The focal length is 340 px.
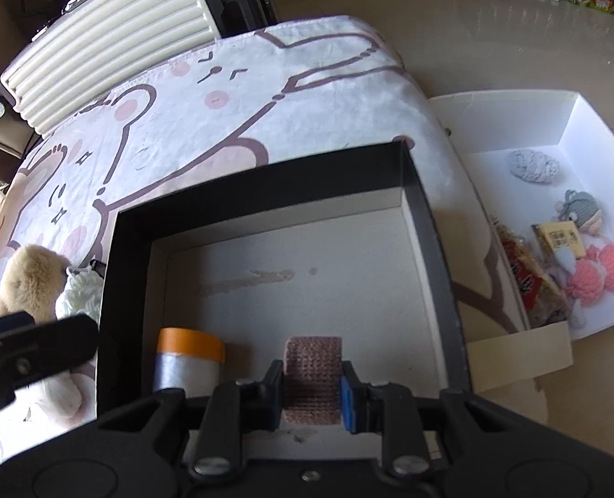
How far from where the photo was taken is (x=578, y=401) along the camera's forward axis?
0.791 ft

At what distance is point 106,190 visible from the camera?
346 millimetres

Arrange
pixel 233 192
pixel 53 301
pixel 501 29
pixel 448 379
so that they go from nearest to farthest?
1. pixel 448 379
2. pixel 233 192
3. pixel 53 301
4. pixel 501 29

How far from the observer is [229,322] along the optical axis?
230 mm

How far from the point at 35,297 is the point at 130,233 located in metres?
0.123

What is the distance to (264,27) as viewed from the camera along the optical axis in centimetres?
45.6

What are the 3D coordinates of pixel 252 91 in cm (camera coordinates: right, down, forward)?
(-6.3, -18.5, 36.1)

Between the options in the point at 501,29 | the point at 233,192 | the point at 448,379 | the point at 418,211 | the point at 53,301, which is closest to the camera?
the point at 448,379

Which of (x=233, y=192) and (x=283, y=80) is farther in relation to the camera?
(x=283, y=80)

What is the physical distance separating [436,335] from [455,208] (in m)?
0.108

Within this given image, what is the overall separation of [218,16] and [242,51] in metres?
0.087

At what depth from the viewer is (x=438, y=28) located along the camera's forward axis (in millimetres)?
665

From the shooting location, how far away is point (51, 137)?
1.600 feet

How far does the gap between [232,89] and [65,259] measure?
0.880 ft

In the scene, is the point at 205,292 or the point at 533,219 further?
the point at 533,219

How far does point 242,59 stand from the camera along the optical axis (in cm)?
40.8

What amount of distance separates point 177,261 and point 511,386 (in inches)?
10.33

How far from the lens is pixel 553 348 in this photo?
0.176 m

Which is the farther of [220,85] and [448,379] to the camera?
[220,85]

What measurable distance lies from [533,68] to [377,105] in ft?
1.848

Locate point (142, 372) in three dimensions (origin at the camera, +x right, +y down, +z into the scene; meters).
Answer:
(-0.112, 0.081, 0.198)

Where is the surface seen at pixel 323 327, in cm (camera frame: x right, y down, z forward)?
(1.1, 5.1, 21.4)

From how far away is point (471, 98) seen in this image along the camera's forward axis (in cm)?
37.4
